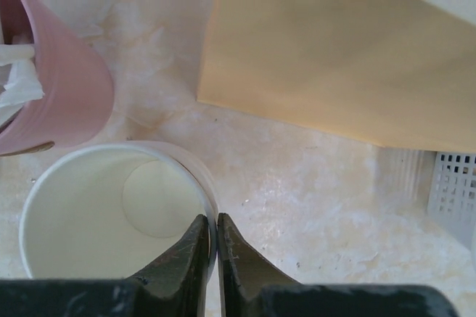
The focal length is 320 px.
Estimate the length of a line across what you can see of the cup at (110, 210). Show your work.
Physical span ≈ 8.4 cm
Edges: (23, 210), (216, 210)
Span in the image = 216 - 23 = 193 px
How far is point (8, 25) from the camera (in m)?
0.185
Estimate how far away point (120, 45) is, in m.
0.298
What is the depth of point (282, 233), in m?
0.339
